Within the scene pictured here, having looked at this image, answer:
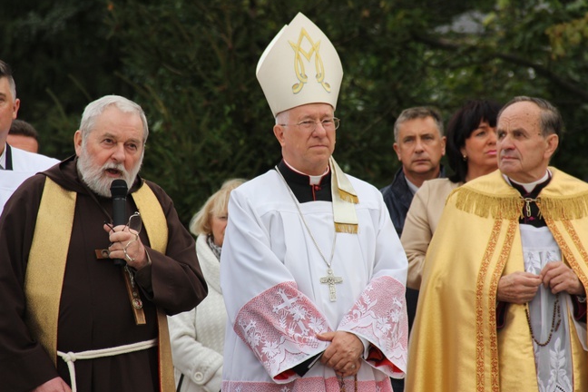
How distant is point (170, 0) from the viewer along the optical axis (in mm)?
18656

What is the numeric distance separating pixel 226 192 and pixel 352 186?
7.07ft

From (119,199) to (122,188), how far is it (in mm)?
80

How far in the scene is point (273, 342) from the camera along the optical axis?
9763mm

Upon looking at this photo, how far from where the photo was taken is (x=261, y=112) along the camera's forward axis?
1770 cm

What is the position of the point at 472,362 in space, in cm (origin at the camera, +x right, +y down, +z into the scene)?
(95, 89, 1123)

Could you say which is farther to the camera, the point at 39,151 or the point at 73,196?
the point at 39,151

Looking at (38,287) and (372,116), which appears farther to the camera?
(372,116)

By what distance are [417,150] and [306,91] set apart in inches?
124

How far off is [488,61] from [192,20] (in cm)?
411

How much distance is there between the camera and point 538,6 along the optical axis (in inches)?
869

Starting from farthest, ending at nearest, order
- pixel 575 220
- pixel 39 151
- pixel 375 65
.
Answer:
pixel 39 151 > pixel 375 65 > pixel 575 220

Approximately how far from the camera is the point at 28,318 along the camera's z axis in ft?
31.3

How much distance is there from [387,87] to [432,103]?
94cm

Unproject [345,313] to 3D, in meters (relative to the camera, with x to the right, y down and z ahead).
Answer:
(0.24, 0.56, 10.05)

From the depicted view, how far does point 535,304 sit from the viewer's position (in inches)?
442

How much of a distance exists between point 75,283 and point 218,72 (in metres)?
7.99

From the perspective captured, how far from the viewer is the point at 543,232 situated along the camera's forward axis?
11.5 m

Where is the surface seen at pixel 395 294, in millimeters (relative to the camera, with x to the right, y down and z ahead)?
(488, 475, 10189)

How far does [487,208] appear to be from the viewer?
11.6 meters

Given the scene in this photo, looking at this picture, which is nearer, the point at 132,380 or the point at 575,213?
the point at 132,380

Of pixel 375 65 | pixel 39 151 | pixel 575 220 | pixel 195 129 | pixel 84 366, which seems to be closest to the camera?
pixel 84 366

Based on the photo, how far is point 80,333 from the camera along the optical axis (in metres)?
9.51
